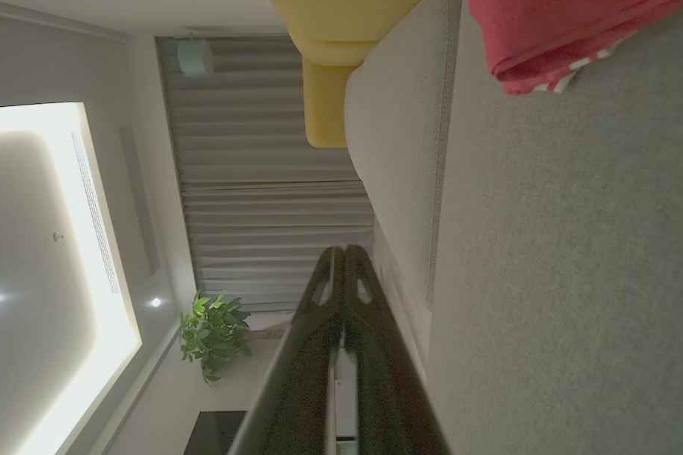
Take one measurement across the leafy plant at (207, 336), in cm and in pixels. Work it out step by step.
Physical size ≈ 71.7 cm
Opposite edges: (183, 356), (241, 310)
Size in the image = √((241 - 183)² + (356 - 310)²) = 74 px
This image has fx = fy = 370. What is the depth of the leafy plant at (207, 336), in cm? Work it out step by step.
Distance = focal length · physical size / size in the image = 370 · 71.7 / 74 = 358.5 cm
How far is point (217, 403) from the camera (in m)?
3.054
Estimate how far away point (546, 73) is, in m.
0.147
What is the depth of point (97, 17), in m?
2.314
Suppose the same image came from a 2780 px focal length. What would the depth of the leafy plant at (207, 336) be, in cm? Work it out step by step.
Distance = focal length · physical size / size in the image = 2780 · 71.7 / 74 = 2693.6 cm
